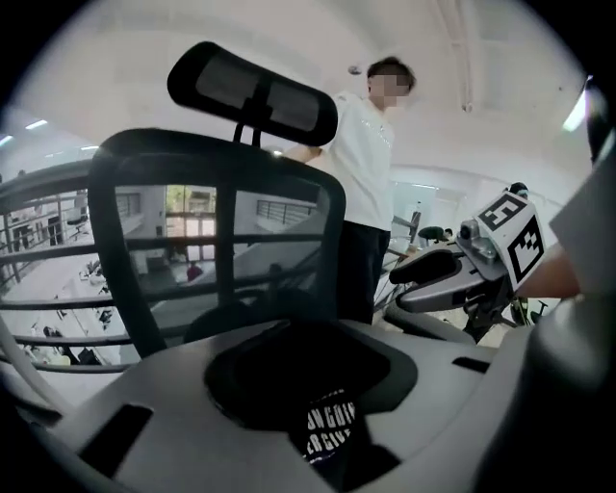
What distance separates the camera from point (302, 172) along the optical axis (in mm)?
330

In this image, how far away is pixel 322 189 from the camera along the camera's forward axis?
1.215ft

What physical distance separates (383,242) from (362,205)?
0.224 metres

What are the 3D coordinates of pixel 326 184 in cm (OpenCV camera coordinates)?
(4.8, -16.8, 37.2)

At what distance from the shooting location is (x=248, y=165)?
26.2cm

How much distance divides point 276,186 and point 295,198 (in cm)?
5.4

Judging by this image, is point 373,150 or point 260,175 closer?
point 260,175

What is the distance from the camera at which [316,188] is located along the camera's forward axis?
360 mm

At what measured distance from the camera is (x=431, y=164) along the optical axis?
2229mm

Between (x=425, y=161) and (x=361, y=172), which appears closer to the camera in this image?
(x=361, y=172)

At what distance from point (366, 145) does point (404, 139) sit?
10.797 ft

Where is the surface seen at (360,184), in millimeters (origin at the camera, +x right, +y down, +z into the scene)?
(215, -260, 563)

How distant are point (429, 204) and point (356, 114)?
4616mm

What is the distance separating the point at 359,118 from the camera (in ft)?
1.670

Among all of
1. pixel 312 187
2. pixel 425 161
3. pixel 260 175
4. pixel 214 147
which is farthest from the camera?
pixel 425 161

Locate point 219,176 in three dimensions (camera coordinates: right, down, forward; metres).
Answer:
(-0.172, -0.135, 0.239)

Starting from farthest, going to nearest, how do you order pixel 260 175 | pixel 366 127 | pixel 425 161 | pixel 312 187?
pixel 425 161 → pixel 366 127 → pixel 312 187 → pixel 260 175

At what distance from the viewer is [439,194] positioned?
11.022 feet

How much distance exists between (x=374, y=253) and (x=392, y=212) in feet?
0.781

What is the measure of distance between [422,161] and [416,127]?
779 mm

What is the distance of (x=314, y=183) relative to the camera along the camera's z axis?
354 mm

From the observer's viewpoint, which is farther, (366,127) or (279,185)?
(366,127)

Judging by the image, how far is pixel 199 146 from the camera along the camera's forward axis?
0.646 ft
